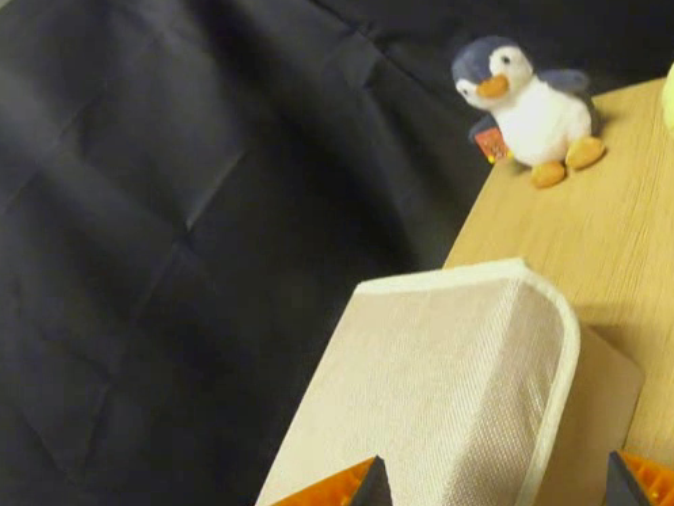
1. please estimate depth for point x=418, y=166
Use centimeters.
93.5 cm.
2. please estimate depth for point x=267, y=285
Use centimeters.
85.5 cm.
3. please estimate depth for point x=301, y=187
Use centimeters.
87.7 cm.
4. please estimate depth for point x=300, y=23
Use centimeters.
81.4 cm.
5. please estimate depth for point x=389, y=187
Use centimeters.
94.9 cm.
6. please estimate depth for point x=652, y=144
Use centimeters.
41.9 cm.
